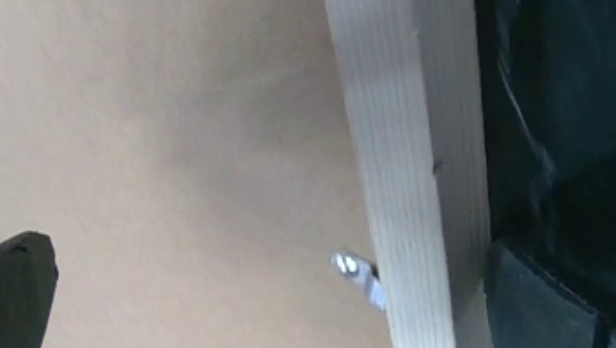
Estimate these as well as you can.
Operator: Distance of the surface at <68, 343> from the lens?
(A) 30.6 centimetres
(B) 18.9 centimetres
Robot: A
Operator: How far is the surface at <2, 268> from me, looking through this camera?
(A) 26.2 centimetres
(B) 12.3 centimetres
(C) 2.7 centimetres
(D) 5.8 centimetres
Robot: B
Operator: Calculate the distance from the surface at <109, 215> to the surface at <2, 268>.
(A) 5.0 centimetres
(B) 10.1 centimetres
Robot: B
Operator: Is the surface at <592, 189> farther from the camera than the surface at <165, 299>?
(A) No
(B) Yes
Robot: A
